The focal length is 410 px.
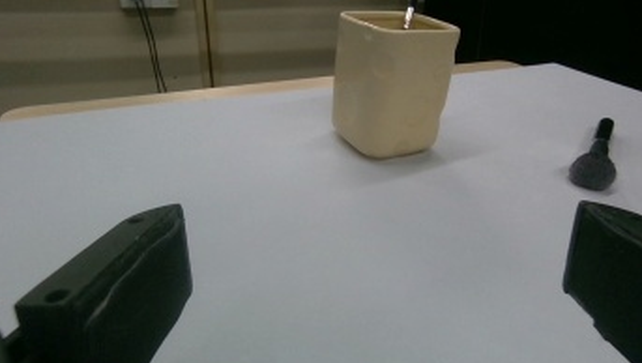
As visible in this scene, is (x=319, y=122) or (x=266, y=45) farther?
(x=266, y=45)

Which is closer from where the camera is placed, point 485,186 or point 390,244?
point 390,244

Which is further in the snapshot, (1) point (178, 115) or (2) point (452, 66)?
(1) point (178, 115)

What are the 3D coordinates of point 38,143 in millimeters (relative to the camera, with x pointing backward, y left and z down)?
(-348, 238, -32)

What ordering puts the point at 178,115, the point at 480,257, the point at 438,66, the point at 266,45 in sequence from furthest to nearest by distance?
1. the point at 266,45
2. the point at 178,115
3. the point at 438,66
4. the point at 480,257

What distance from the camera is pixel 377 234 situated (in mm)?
264

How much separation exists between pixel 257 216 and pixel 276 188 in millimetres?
37

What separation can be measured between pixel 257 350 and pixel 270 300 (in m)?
0.031

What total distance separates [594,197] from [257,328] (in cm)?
29.1

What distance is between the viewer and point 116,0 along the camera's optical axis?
4.159ft

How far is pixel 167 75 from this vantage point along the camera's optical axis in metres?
1.449

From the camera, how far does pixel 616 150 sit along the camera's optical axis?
0.404m

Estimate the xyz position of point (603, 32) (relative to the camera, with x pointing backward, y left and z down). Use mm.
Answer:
(-1064, -760, -400)

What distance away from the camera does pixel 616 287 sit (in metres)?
0.076

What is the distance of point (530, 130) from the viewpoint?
435mm

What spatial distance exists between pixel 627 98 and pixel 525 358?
1.762 ft

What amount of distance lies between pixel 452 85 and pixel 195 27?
1.139m

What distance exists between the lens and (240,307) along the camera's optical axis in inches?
8.15

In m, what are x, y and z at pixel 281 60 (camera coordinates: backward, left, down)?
(-1.658, 0.157, -0.488)

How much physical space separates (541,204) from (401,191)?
0.359 ft

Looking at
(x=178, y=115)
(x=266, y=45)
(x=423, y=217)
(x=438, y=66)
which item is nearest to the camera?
(x=423, y=217)

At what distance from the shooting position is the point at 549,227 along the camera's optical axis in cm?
28.3

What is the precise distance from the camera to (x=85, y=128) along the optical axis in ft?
1.231
